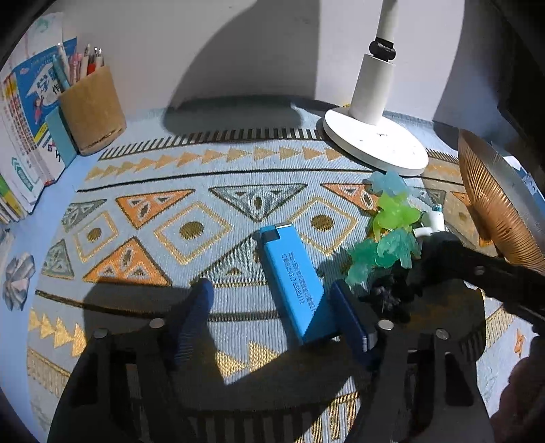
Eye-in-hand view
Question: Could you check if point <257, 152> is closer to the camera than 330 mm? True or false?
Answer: true

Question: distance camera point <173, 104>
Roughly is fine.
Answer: about 272 mm

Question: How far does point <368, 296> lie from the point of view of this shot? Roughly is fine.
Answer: about 120 mm

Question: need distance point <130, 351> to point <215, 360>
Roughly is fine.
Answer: about 55 mm

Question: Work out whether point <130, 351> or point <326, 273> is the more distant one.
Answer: point <326, 273>

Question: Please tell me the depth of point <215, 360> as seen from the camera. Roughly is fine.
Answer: about 97 mm

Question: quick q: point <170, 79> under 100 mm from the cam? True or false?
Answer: false

